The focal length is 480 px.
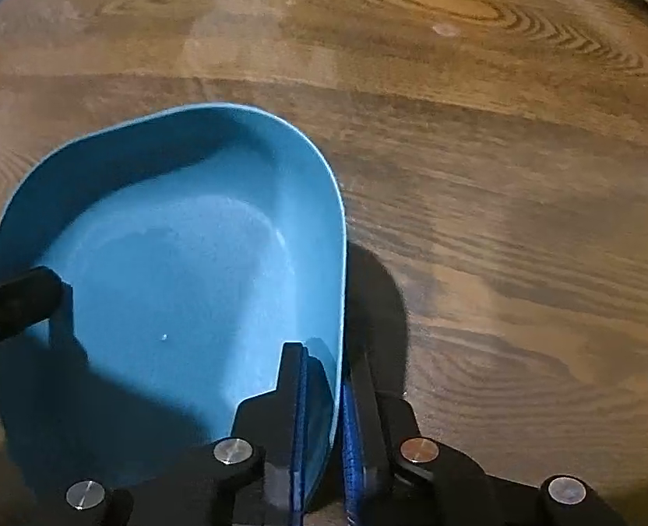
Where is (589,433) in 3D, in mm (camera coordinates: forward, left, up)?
(126, -82, -54)

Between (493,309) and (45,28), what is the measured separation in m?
0.352

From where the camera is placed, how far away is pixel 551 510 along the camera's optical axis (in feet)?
0.212

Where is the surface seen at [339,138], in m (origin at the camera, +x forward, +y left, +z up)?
(0.188, -0.006, 0.050)

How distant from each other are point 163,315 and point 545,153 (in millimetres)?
151

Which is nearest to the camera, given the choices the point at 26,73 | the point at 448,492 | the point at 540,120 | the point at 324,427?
the point at 448,492

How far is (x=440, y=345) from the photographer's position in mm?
147

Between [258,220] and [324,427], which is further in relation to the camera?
[258,220]

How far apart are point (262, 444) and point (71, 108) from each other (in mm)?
229

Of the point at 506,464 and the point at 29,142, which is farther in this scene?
the point at 29,142

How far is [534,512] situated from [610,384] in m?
0.083

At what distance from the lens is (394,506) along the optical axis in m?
0.073

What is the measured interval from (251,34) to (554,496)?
23.7cm

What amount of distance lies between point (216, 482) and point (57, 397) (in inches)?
3.80

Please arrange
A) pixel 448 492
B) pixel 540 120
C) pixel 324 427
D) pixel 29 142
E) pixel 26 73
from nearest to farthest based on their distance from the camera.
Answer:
pixel 448 492, pixel 324 427, pixel 540 120, pixel 29 142, pixel 26 73

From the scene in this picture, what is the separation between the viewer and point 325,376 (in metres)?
0.123

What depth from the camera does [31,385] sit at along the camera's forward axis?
0.136m

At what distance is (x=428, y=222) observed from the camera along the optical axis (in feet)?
0.545

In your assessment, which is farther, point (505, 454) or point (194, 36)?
point (194, 36)

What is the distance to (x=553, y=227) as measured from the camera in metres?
0.157

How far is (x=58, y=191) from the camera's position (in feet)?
0.484

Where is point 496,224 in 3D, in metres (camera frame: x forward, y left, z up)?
(0.161, -0.061, 0.013)

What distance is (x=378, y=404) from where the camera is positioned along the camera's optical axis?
97 mm
